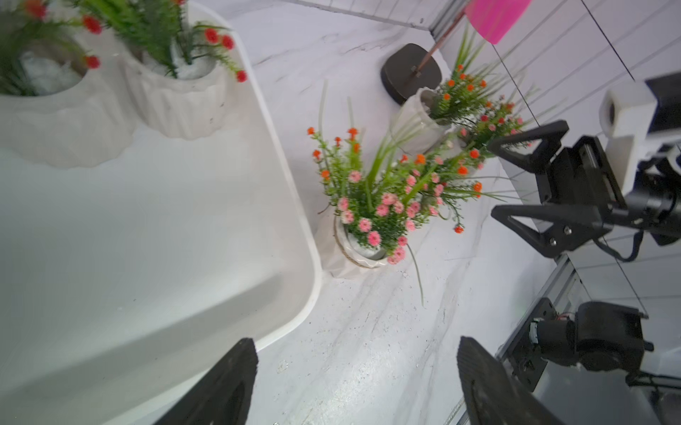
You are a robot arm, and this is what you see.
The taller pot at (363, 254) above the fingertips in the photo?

Yes.

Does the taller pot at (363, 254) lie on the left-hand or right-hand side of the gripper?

Right.

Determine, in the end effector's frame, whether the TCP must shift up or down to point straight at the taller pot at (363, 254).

Down.

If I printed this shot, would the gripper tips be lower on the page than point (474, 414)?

No.

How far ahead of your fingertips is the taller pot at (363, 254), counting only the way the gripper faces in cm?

About 14.8 cm.

